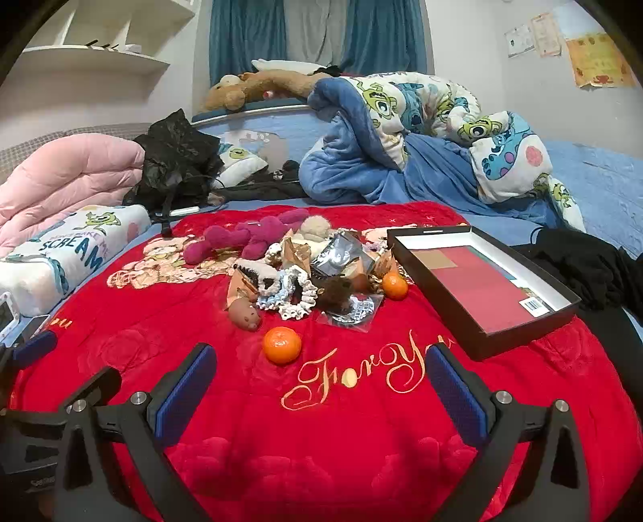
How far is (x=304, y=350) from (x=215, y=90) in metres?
1.682

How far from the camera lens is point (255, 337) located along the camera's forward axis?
26.2cm

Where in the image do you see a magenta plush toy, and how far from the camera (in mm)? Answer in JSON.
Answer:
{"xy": [240, 238], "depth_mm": 454}

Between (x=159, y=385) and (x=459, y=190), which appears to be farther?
(x=459, y=190)

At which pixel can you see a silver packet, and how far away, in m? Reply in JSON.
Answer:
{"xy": [335, 255], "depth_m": 0.351}

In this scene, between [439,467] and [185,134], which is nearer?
[439,467]

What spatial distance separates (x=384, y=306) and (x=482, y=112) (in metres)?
1.311

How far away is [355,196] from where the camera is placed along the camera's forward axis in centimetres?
88.2

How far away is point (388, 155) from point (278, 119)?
29.30 inches

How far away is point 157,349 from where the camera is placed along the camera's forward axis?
0.774 ft

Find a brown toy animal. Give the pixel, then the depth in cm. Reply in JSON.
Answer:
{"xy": [243, 315], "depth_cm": 27.6}

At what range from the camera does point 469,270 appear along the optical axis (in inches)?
14.25

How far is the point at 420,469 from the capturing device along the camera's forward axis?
12.1cm

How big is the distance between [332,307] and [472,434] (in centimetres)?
25.0

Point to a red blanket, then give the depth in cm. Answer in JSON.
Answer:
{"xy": [321, 421], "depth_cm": 17.2}

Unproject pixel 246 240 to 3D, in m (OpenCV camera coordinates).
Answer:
(-0.142, -0.061, 0.461)

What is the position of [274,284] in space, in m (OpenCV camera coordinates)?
(-0.057, 0.016, 0.305)

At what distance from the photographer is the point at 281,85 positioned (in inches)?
42.10

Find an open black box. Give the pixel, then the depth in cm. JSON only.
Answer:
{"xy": [482, 289], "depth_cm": 30.7}

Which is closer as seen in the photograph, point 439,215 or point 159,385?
point 159,385

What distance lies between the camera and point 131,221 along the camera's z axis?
62.4 cm

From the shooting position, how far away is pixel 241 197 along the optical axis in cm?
103.9
